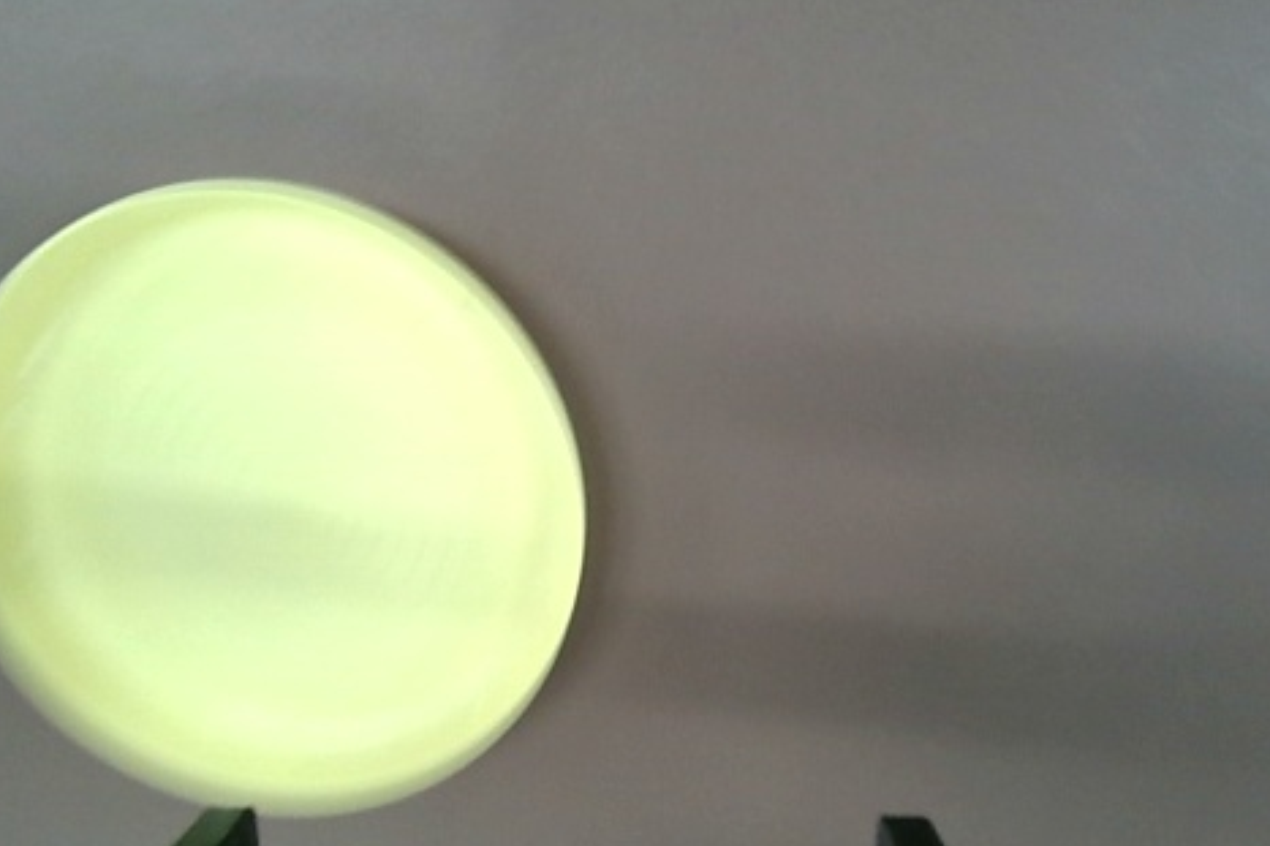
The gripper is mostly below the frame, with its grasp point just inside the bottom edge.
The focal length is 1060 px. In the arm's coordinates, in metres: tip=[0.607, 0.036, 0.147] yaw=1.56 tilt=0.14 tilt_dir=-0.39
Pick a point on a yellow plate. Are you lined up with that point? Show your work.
Yellow plate: pixel (265, 515)
Spot straight below the gripper: (631, 541)
Gap right in the image ≈ -0.107 m
Gap up in the image ≈ 0.009 m
Image right, in the arm's axes = (cos(yaw), sin(yaw)) = (cos(1.56), sin(1.56)) = (0.011, 1.000)
Image up, in the arm's axes = (-sin(yaw), cos(yaw)) = (-1.000, 0.011)
Move = gap right · image right + gap up · image up = -0.107 · (0.011, 1.000) + 0.009 · (-1.000, 0.011) = (-0.010, -0.107) m
Goal = tip + move = (0.607, 0.036) + (-0.010, -0.107) = (0.597, -0.071) m
Length of the move = √((-0.010)² + (-0.107)²) = 0.107 m
Lined up (within 0.02 m)? 0.107 ≥ 0.02, so no
